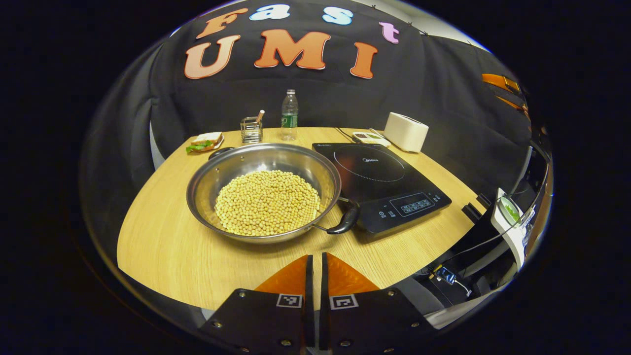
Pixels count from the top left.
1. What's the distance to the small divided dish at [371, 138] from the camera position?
0.648 m.
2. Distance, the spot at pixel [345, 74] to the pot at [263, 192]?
0.797 m.
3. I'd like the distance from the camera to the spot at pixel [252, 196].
0.285 m.
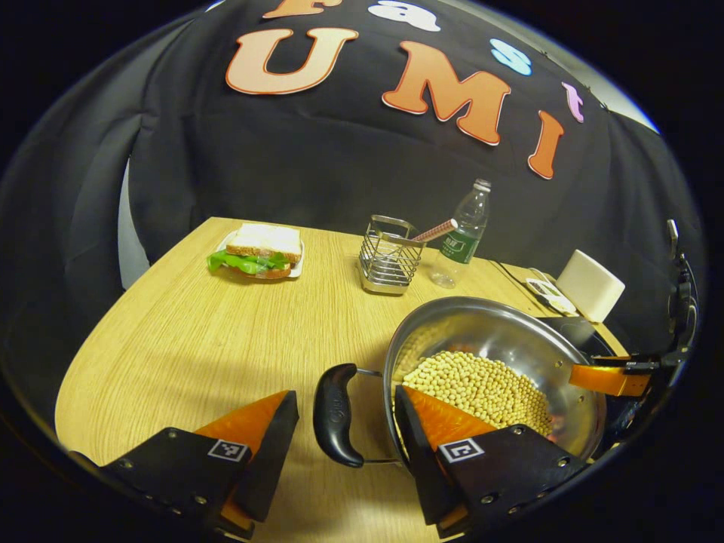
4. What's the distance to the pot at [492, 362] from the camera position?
0.241 m.
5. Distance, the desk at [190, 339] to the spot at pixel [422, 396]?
0.215 m.
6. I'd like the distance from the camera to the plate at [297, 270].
0.337 m.
